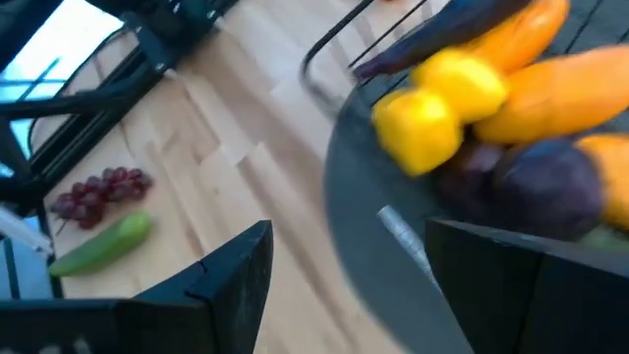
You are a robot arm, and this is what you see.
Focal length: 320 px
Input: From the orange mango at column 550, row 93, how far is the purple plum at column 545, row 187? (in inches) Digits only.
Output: 3.5
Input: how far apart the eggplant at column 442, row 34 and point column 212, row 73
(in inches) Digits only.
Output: 12.7
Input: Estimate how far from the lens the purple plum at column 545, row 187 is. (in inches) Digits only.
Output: 7.1
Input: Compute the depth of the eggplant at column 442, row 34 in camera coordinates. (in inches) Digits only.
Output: 9.8
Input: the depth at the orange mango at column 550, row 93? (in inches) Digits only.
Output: 8.9
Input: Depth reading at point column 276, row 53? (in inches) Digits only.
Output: 16.3
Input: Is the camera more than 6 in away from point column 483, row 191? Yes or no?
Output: yes
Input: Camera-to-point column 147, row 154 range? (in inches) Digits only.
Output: 18.0
